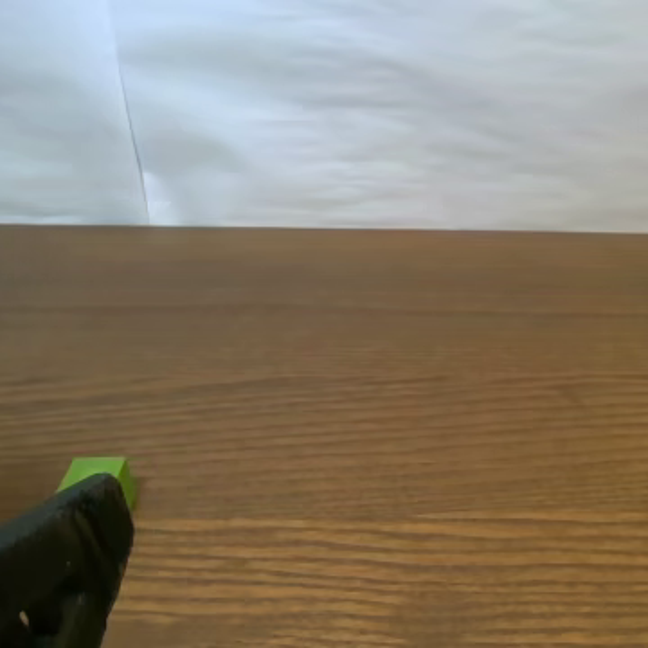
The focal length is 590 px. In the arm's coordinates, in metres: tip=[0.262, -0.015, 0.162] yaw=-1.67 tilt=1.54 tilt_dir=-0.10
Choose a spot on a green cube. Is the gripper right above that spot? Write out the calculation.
Green cube: at (99, 461)
Spot straight below the gripper: below the image
Gap right in the image: about -0.162 m
Gap up in the image: about 0.155 m
Image right, in the arm's axes = (cos(yaw), sin(yaw)) = (cos(-1.67), sin(-1.67)) = (-0.099, -0.995)
Image up, in the arm's axes = (-sin(yaw), cos(yaw)) = (0.995, -0.099)
Move = gap right * image right + gap up * image up = -0.162 * (-0.099, -0.995) + 0.155 * (0.995, -0.099) = (0.170, 0.146) m
New position = tip + move = (0.262, -0.015) + (0.170, 0.146) = (0.432, 0.131) m
Length of the move = sqrt(0.170^2 + 0.146^2) = 0.224 m
Lined up (within 0.02 m)? 0.224 >= 0.02, so no
